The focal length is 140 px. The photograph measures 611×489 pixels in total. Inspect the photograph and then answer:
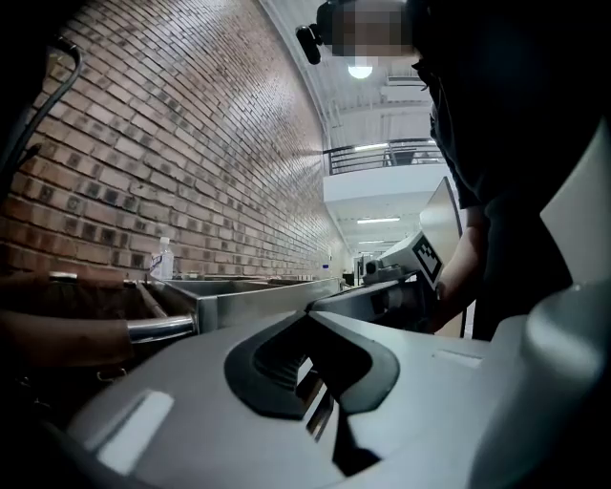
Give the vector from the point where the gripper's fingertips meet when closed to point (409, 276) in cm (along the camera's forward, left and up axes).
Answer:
(3.2, -11.3, 1.4)

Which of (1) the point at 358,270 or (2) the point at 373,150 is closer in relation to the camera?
(2) the point at 373,150

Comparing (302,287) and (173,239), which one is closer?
(302,287)

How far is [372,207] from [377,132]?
9.456 ft

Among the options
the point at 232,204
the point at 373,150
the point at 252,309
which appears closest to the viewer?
the point at 252,309

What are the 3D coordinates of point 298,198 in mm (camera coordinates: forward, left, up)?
(1633, 70, 522)

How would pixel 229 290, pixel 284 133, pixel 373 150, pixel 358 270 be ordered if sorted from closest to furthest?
1. pixel 229 290
2. pixel 284 133
3. pixel 373 150
4. pixel 358 270

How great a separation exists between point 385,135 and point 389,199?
9.643 ft

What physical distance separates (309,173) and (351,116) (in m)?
3.385

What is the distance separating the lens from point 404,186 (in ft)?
7.591

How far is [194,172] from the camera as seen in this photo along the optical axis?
1.701 feet

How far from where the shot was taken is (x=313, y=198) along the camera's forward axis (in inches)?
87.23

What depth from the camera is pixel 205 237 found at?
0.586 metres

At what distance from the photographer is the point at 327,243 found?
9.993 ft

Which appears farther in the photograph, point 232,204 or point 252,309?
point 232,204

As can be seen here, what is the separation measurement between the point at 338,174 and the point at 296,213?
1.901 metres

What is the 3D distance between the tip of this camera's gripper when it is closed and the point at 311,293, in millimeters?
324

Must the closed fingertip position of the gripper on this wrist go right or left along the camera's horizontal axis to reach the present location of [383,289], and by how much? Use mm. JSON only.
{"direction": "right", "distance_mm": 76}

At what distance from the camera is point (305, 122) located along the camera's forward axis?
2.083 meters

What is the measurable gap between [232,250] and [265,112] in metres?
1.283

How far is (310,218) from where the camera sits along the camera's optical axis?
79.70 inches

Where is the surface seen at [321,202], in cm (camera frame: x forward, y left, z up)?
(267.3, -32.3, 76.2)

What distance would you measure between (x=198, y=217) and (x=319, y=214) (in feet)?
6.860

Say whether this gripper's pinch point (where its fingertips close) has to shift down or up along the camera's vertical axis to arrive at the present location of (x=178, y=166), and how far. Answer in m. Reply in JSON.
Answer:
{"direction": "up", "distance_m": 0.373}

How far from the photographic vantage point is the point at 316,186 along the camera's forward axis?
2414mm

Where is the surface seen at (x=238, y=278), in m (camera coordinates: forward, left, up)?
(0.700, 0.345, -0.186)

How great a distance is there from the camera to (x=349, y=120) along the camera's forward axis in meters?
3.574
